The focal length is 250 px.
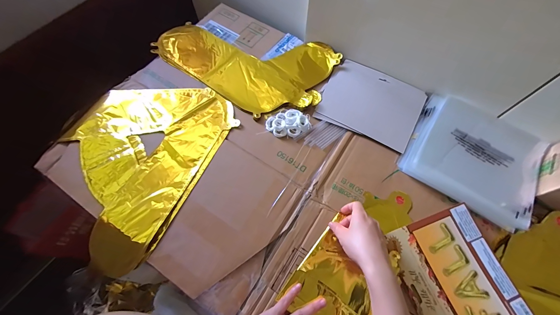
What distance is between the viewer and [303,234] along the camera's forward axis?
17.34 inches

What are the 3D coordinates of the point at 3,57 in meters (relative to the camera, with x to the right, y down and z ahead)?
(-0.704, -0.255, 0.642)

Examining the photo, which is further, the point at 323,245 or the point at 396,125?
the point at 396,125

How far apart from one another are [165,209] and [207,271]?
132 millimetres

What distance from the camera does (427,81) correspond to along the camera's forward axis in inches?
24.76

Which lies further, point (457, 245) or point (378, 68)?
point (378, 68)

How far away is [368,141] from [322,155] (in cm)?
10.3

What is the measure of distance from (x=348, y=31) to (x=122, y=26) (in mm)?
719

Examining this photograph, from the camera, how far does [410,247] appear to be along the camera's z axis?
16.76 inches

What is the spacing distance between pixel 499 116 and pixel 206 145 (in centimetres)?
60.6

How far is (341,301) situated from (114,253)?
38.9cm

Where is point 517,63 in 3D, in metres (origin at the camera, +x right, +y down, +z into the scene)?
(0.488, -0.193, 0.518)

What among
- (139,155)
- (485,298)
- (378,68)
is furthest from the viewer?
(378,68)

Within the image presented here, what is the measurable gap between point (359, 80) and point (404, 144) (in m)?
0.180

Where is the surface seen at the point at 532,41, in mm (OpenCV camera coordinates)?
(494, -226, 494)

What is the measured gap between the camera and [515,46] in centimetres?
51.3

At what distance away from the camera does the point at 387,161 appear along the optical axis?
50.2cm

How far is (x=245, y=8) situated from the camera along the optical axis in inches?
39.40

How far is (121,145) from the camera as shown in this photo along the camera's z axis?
1.661 feet

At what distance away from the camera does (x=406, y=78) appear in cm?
64.8

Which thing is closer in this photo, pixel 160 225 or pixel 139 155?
pixel 160 225

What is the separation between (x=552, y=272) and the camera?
43.2cm

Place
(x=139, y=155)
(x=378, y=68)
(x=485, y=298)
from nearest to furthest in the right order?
(x=485, y=298), (x=139, y=155), (x=378, y=68)
